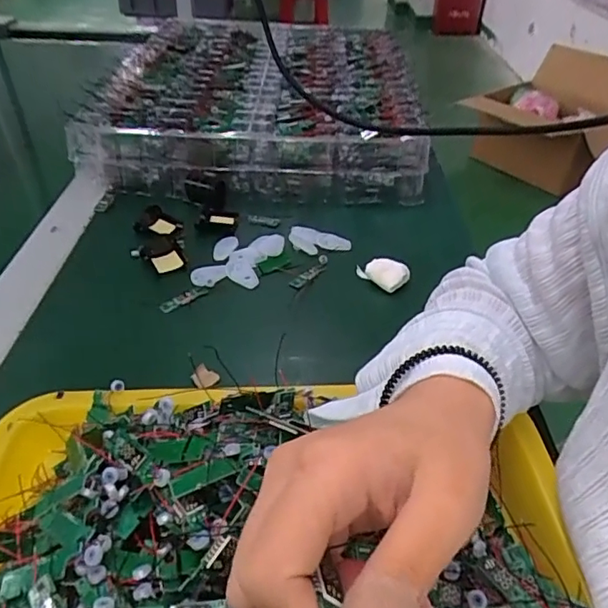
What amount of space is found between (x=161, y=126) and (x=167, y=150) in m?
0.03

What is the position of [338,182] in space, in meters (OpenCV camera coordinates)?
(0.039, -0.139, 0.608)

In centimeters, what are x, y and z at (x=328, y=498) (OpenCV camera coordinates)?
(0.7, 5.5, 15.1)

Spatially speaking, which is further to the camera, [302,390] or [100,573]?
[302,390]

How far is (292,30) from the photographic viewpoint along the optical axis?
1.00 metres

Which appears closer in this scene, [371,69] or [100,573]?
[100,573]

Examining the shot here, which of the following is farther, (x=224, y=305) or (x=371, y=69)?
(x=371, y=69)

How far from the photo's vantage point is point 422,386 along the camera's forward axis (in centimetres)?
22.4

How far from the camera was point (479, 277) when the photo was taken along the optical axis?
339 millimetres

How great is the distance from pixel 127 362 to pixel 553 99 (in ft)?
7.75

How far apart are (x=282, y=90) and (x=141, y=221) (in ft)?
1.00

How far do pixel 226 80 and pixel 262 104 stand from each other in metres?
0.13

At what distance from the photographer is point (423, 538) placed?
152 mm

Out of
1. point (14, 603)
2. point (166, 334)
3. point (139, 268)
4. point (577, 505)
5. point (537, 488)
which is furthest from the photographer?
point (139, 268)

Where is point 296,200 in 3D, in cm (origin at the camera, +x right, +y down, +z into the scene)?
(-0.9, -11.9, 61.5)

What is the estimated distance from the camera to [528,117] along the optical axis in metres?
2.19

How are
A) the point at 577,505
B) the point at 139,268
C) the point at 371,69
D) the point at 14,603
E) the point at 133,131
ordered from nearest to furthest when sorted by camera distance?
the point at 14,603, the point at 577,505, the point at 139,268, the point at 133,131, the point at 371,69

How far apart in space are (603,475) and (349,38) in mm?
866

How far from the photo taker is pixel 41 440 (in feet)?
1.10

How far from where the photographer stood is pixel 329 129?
1.975 feet

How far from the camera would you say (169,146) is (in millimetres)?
586

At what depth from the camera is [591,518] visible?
0.837 feet

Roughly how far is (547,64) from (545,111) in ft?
0.97
